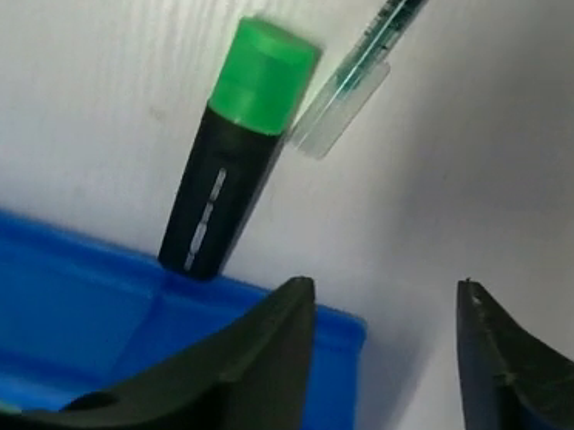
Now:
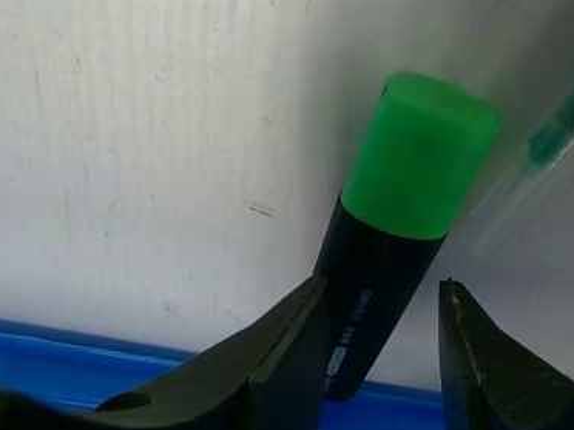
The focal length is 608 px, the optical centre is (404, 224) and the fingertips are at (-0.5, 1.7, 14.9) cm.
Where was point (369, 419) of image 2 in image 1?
[223, 300]
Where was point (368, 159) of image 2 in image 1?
[228, 72]
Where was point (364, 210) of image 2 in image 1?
[225, 109]
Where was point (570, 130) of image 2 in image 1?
[361, 68]
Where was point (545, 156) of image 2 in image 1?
[346, 85]
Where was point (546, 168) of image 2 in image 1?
[347, 93]
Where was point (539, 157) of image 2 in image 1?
[342, 86]
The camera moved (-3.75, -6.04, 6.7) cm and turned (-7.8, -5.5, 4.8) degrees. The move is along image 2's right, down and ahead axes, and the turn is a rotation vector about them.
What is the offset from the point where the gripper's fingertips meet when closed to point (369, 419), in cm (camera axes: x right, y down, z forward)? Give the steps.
Same point in image 1: (223, 300)
Lens distortion: small
With the camera's turn undone = (223, 300) rotated by (7.8, 5.5, -4.8) degrees = (290, 228)
Shift in y = 228 - 419 = -191 px
Pixels from centre = 228 - 224 = 4 px
Depth = (focal length * move down - pixels from centre * move ahead) / shift = (608 * (-6.04) - 4 * 6.7) / (-191) = (-3672.32 - 26.8) / (-191) = -3699.12 / (-191) = 19.4 cm
Right of the camera = (x - centre x) * depth / focal length = (369 - 404) * 19.4 / 608 = -1.1 cm
Down from the camera = (y - centre y) * depth / focal length = (419 - 224) * 19.4 / 608 = 6.2 cm
From the fingertips = (right, down, depth) - fingertips = (-1.1, 6.2, 19.4) - (-0.5, 1.7, 14.9) = (-0.6, 4.5, 4.5) cm
Would the fingertips close on that exact spot? no
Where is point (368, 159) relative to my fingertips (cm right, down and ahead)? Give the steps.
Same point in image 1: (228, 72)
Lens distortion: small
With the camera's turn undone = (228, 72) rotated by (7.8, 5.5, -4.8) degrees = (268, -1)
Shift in y = -1 - 159 = -160 px
Pixels from centre = -1 - 224 = -225 px
Depth = (focal length * move down - pixels from centre * move ahead) / shift = (608 * (-6.04) - (-225) * 6.7) / (-160) = (-3672.32 - (-1507.5)) / (-160) = -2164.82 / (-160) = 13.5 cm
Right of the camera = (x - centre x) * depth / focal length = (368 - 404) * 13.5 / 608 = -0.8 cm
Down from the camera = (y - centre y) * depth / focal length = (159 - 224) * 13.5 / 608 = -1.4 cm
From the fingertips = (right, down, depth) - fingertips = (-0.8, -1.4, 13.5) - (-0.5, 1.7, 14.9) = (-0.3, -3.1, -1.4) cm
Would the fingertips close on that exact spot? no
